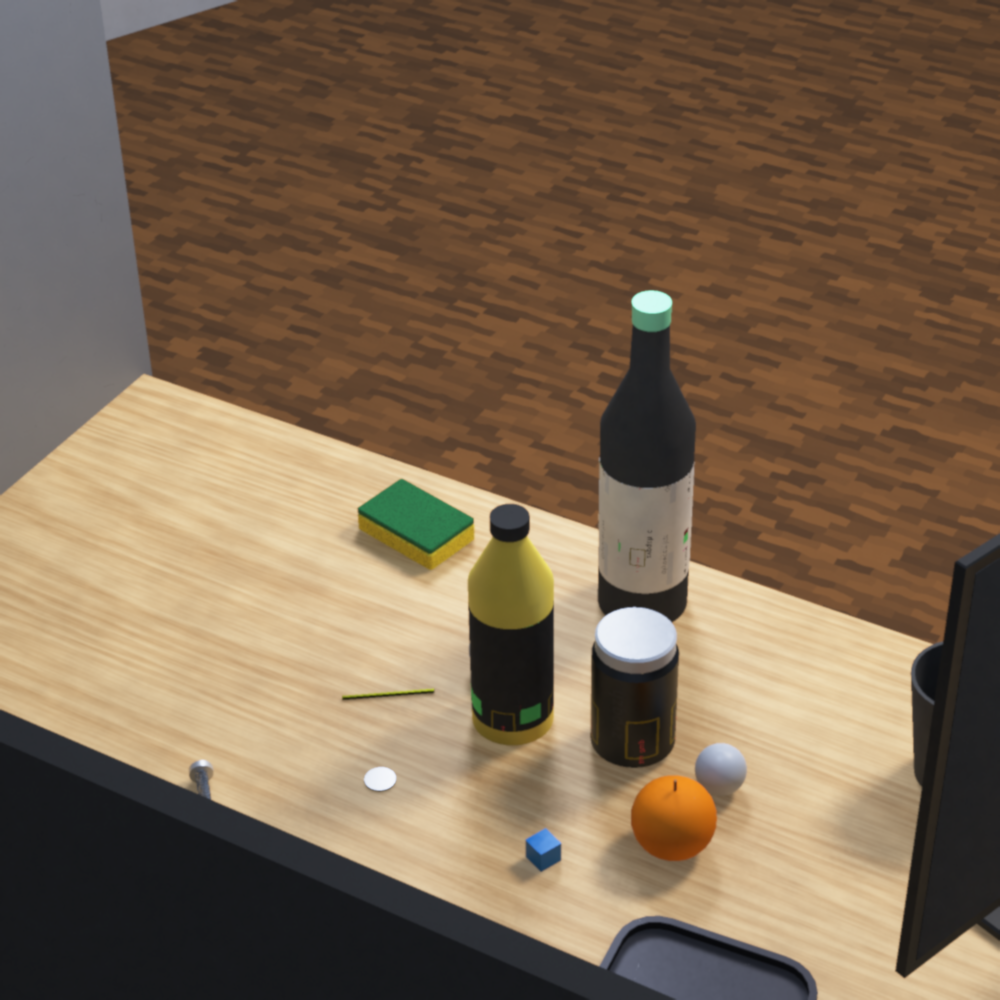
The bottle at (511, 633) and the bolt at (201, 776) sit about 0.3 metres from each other.
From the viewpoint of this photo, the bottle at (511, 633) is 1.7 metres away.
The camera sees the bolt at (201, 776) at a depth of 1.7 metres.
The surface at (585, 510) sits 3.2 metres from the camera.
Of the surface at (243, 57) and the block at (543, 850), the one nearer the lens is the block at (543, 850).
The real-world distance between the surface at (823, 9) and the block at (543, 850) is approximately 3.0 metres.
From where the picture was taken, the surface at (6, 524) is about 2.0 metres away.
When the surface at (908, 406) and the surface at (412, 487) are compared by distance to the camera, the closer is the surface at (412, 487).
